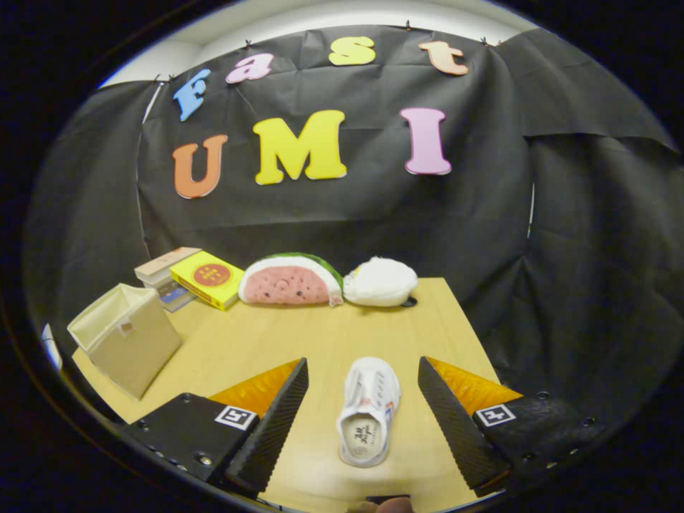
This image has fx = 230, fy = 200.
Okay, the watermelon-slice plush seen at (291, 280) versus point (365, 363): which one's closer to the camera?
point (365, 363)

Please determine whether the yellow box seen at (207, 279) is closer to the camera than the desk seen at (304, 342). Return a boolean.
false

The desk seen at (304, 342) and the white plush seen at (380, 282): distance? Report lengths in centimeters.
roughly 24 centimeters

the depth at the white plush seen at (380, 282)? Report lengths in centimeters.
roughly 55 centimeters

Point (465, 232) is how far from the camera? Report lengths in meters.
roughly 0.79 meters

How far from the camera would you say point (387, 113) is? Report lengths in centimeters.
roughly 67 centimeters

